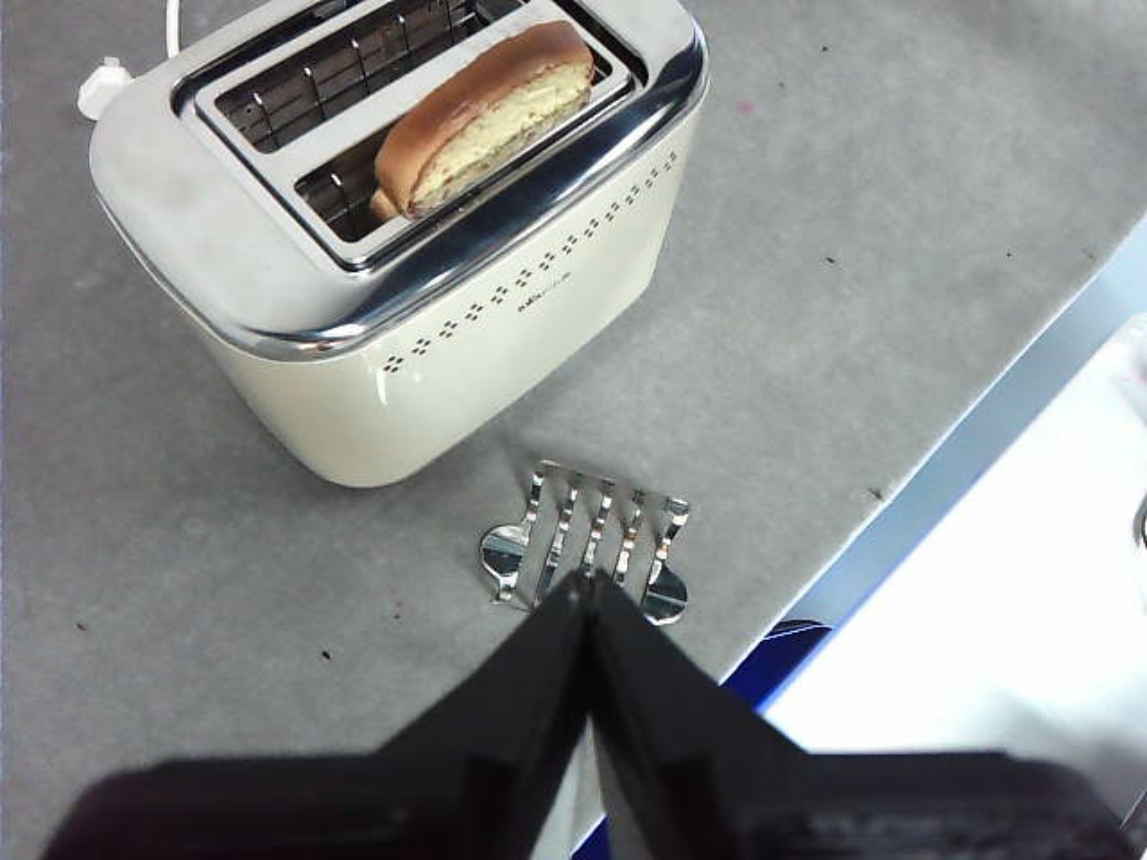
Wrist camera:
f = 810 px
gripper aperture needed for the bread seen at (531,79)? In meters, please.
Something like 0.037 meters.

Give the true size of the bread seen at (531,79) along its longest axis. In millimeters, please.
I'd put the bread seen at (531,79) at 93 millimeters.

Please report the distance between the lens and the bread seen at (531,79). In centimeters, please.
Close to 30.5 centimeters.

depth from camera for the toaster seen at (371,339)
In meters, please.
Its depth is about 0.299 meters.

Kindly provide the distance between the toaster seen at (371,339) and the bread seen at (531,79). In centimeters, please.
About 11.4 centimeters, straight-line.

